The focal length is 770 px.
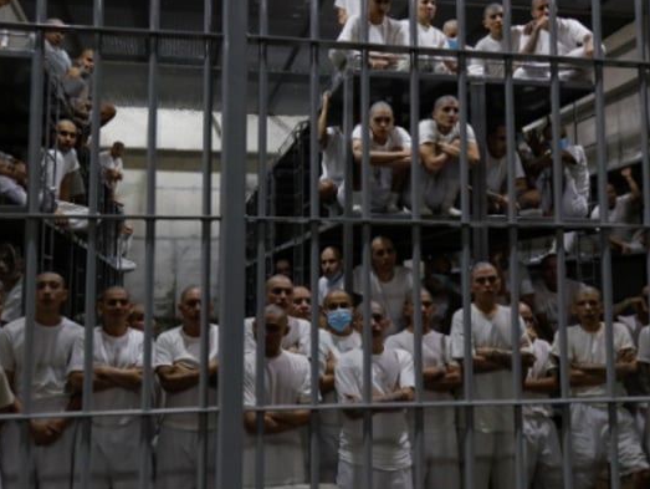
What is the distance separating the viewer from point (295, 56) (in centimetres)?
1270

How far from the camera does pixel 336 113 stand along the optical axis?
7084 mm

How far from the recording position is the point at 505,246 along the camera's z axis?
678 cm

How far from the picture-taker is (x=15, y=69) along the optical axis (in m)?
5.98

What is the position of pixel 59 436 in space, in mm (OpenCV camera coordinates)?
(-1559, 1119, 4584)

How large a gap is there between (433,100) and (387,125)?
1653mm

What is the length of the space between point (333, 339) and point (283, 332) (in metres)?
0.69

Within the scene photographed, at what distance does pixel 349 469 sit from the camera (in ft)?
15.8

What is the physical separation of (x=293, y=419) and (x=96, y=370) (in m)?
1.18

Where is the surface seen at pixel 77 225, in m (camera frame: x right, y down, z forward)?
(-1.93, -0.15, 6.03)

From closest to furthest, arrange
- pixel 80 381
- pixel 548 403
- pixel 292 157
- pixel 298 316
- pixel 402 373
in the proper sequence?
pixel 548 403
pixel 80 381
pixel 402 373
pixel 298 316
pixel 292 157

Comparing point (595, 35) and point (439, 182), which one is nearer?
point (595, 35)

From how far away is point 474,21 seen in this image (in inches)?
450

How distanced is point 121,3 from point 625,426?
874cm

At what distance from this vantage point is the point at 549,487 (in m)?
5.34

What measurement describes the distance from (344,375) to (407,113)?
3.22 meters

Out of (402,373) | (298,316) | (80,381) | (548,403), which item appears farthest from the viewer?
(298,316)

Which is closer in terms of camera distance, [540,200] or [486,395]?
[486,395]

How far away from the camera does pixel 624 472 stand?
5.41 metres

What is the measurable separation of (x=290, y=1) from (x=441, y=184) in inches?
228

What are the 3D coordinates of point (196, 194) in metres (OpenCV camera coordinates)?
(-2.42, -0.95, 14.62)

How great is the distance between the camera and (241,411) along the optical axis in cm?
261

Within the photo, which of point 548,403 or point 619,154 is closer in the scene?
point 548,403
